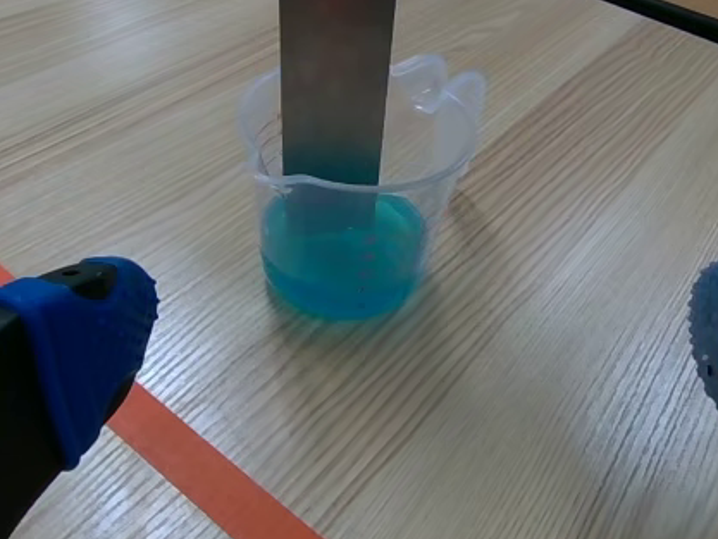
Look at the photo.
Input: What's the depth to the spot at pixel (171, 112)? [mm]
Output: 409
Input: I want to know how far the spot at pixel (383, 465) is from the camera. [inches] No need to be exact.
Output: 10
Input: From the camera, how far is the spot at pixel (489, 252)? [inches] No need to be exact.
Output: 14
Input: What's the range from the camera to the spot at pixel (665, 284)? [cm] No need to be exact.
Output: 34
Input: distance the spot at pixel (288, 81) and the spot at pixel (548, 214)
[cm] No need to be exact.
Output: 19
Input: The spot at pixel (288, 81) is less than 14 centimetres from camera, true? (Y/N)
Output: N.
